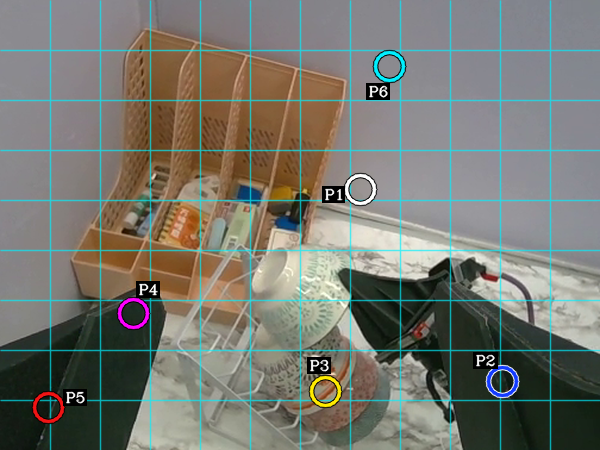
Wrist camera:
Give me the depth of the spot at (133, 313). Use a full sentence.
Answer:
The distance from the camera to the spot at (133, 313) comes out to 13cm.
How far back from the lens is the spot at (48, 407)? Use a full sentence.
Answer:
In this image, the depth of the spot at (48, 407) is roughly 9cm.
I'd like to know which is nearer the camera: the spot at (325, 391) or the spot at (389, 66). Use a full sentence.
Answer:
Of the spot at (389, 66) and the spot at (325, 391), the one nearer the lens is the spot at (325, 391).
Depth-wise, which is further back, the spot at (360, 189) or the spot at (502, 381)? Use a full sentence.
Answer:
Of the spot at (360, 189) and the spot at (502, 381), the camera is farther from the spot at (360, 189).
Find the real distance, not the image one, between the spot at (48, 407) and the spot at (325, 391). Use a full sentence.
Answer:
The distance of the spot at (48, 407) from the spot at (325, 391) is about 46cm.
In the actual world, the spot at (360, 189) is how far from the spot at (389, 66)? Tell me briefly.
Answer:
Straight-line distance, the spot at (360, 189) to the spot at (389, 66): 26cm.
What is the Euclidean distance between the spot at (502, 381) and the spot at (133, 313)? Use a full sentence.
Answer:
The real-world distance between the spot at (502, 381) and the spot at (133, 313) is approximately 9cm.
